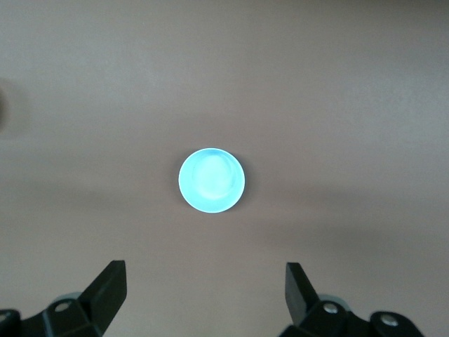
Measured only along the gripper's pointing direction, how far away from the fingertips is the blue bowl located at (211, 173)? about 369 mm
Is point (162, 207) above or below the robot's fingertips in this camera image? above
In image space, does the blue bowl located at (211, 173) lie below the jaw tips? no
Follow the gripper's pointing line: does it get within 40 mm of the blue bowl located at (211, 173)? yes
